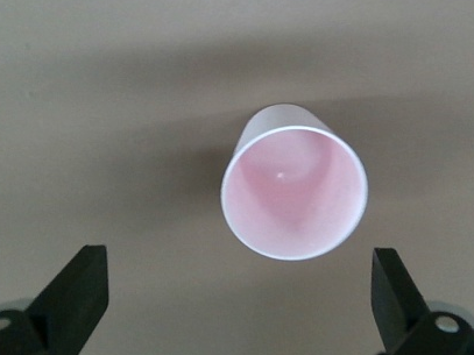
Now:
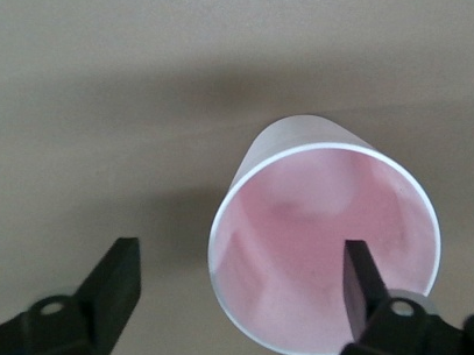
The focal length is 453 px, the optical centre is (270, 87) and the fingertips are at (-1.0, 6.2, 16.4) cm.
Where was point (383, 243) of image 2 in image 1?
[334, 196]
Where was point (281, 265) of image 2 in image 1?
[265, 206]
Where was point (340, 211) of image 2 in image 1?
[309, 173]
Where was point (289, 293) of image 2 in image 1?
[272, 224]
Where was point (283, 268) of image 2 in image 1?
[268, 209]
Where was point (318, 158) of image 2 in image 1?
[294, 135]
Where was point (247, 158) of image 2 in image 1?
[245, 134]
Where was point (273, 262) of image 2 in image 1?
[260, 203]
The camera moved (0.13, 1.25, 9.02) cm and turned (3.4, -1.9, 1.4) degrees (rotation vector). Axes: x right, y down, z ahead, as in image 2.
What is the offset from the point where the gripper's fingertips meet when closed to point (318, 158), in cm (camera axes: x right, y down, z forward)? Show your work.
In image 1: (294, 135)
Lens distortion: small
Without the rotation = (294, 135) rotated by (-3.4, 1.9, -1.4) degrees = (311, 162)
Disparity in x = 311 - 318 = -7 px, too small to triangulate
Depth by eye: about 22.1 cm
Right of the camera = (x - centre x) * depth / focal length = (318 - 270) * 22.1 / 453 = 2.3 cm
Down from the camera = (y - centre y) * depth / focal length = (158 - 87) * 22.1 / 453 = 3.5 cm
From the fingertips = (right, down, depth) - fingertips = (2.3, 3.5, 22.1) - (-1.0, 6.2, 16.4) = (3.3, -2.7, 5.7) cm
Between the fingers? no
